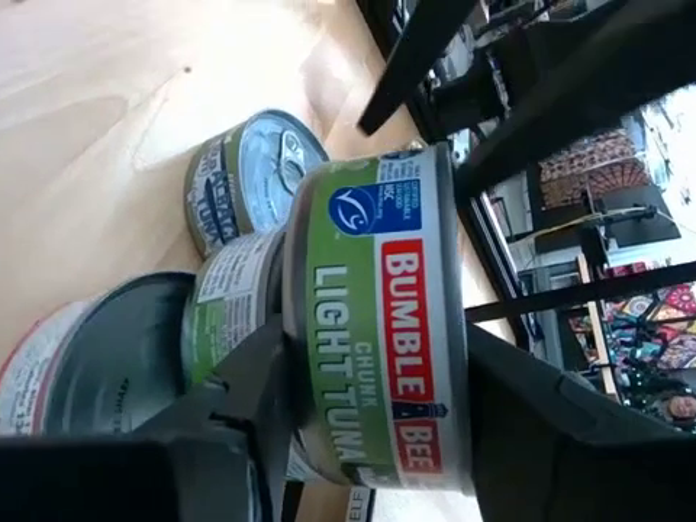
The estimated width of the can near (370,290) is 3.2 centimetres.
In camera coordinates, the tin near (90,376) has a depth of 11.6 centimetres.
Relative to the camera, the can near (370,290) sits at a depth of 8.6 centimetres.
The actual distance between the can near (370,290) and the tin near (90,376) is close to 7.6 centimetres.
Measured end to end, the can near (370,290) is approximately 6.7 centimetres.
